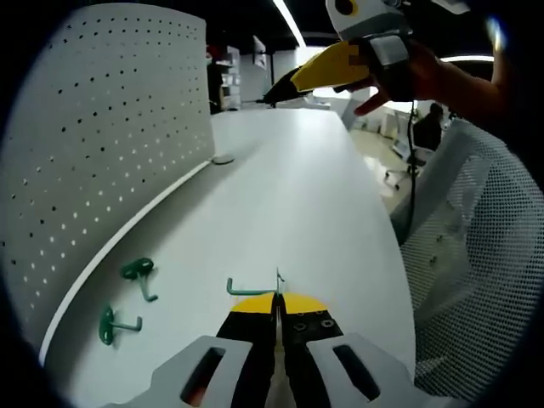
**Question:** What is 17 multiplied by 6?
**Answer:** 17 multiplied by 6 is 102.

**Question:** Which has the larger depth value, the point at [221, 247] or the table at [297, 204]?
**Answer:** The table at [297, 204]

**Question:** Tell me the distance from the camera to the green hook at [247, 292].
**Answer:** 14.1 cm

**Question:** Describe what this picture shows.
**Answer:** A wide-angle view down over a gripper with yellow-and-black fingertips at a white table with a few green hook-like pieces on it, beside an upright board full of holes, while a hand and another yellow-and-black device are visible above.

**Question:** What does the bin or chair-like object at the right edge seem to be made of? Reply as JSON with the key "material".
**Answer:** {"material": "mesh"}

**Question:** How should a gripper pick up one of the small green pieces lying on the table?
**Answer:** Close the fingers gently around its thin bent shaft and lift it straight up so that it doesn't twist or slip.

